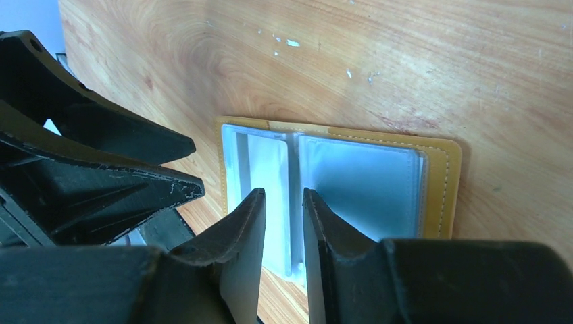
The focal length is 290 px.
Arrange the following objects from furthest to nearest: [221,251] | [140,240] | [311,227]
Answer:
[140,240] → [311,227] → [221,251]

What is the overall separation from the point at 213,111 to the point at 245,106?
3.9 centimetres

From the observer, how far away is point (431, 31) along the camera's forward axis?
10.4 centimetres

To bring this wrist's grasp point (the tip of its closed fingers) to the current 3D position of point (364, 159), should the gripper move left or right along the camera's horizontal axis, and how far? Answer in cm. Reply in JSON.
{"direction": "right", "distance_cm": 4.2}

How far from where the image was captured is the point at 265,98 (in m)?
0.175

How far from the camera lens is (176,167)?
28.8 cm

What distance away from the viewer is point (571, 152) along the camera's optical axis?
86 millimetres

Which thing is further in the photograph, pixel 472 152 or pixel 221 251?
pixel 472 152

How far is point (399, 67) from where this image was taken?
0.115 meters

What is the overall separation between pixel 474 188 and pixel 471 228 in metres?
0.016

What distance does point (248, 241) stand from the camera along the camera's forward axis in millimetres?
88

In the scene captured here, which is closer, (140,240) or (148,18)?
(148,18)

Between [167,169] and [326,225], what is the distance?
0.120m

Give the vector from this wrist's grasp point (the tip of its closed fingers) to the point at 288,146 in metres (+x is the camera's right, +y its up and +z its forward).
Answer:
(0.009, 0.025, 0.008)

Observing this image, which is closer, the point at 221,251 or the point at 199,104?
the point at 221,251

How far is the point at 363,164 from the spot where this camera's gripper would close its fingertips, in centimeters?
4.9

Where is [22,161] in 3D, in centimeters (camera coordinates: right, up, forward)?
(-11.6, -0.1, 12.7)

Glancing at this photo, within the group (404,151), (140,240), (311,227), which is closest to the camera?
(311,227)

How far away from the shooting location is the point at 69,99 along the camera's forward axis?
174mm

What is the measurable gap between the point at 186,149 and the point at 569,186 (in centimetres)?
20.8

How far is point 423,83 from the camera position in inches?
4.35

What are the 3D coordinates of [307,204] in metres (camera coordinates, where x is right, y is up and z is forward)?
(0.010, -0.018, 0.116)

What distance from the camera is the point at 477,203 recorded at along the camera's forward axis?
10.6cm

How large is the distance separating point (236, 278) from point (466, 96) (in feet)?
0.317

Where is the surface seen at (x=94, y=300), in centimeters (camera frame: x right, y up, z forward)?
(-2.0, -1.5, 3.1)

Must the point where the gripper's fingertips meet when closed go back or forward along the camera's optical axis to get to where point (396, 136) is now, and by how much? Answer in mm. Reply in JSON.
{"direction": "back", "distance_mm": 28}

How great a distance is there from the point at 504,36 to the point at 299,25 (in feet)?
0.287
